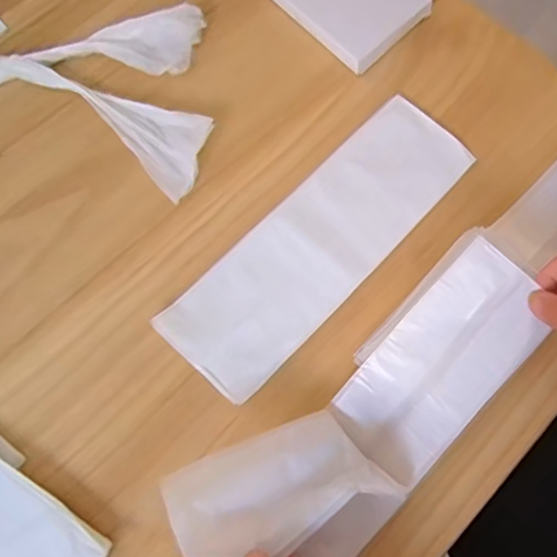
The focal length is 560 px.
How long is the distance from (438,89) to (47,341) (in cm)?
34.5

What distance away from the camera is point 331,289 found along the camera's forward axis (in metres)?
0.406

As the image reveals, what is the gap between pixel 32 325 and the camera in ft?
1.469

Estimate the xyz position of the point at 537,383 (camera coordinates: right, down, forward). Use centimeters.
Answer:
(17.7, 7.3, 35.2)

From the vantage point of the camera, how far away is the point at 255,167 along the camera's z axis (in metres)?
0.451

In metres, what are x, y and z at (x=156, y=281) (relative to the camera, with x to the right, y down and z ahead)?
(-0.080, 0.003, 0.442)

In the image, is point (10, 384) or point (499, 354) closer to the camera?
point (499, 354)

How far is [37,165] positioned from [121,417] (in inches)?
8.08

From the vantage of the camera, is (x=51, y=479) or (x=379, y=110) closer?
(x=51, y=479)

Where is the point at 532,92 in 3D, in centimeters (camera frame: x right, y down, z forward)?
(20.8, -15.2, 42.4)

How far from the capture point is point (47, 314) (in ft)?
1.477

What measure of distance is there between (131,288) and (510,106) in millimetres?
321

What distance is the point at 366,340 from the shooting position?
0.392 meters

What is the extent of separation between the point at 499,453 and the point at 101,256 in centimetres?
31.8

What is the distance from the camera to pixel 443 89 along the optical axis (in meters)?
0.439

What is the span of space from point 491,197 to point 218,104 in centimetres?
22.5

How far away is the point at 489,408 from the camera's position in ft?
1.189

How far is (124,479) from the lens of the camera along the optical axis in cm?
39.8

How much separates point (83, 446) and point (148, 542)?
0.076 metres

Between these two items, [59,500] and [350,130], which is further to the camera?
[350,130]

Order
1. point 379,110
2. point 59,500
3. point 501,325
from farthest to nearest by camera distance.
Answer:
point 379,110 > point 59,500 > point 501,325

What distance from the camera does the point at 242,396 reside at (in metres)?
0.391

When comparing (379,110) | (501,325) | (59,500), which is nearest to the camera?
(501,325)
